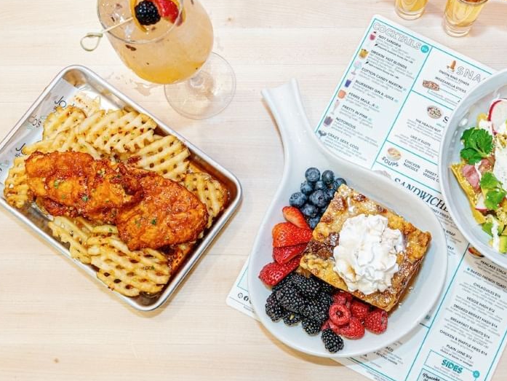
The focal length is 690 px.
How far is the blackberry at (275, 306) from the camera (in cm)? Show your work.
Edge pixels: (268, 297), (283, 319)
Actual span ≈ 2.8 cm
Apparent span = sqrt((283 - 268)^2 + (319 - 297)^2) = 27 px
Depth = focal length * actual span / apparent span = 690 * 2.8 / 27 = 71.6 cm
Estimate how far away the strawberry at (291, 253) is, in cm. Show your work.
Edge pixels: (272, 252), (306, 246)
Actual span ≈ 3.6 cm
Apparent span = sqrt((306 - 272)^2 + (252 - 246)^2) = 35 px
Depth = focal length * actual span / apparent span = 690 * 3.6 / 35 = 71.0 cm
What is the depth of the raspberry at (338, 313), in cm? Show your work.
Edge pixels: (340, 303), (340, 327)
Actual span ≈ 2.4 cm
Apparent span = 327 - 303 = 24 px
Depth = focal length * actual span / apparent span = 690 * 2.4 / 24 = 69.0 cm
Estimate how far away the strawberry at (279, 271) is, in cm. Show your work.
Edge pixels: (264, 285), (297, 258)
Actual span ≈ 4.5 cm
Apparent span = sqrt((297 - 264)^2 + (285 - 258)^2) = 43 px
Depth = focal length * actual span / apparent span = 690 * 4.5 / 43 = 72.2 cm
